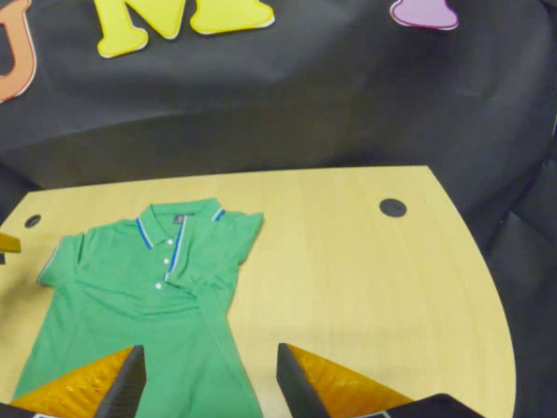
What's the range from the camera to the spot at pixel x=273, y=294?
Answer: roughly 41.7 cm
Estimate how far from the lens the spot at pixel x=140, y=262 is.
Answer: roughly 46.3 cm
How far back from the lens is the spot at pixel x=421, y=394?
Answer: roughly 27.8 cm
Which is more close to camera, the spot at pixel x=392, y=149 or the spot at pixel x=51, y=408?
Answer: the spot at pixel x=51, y=408
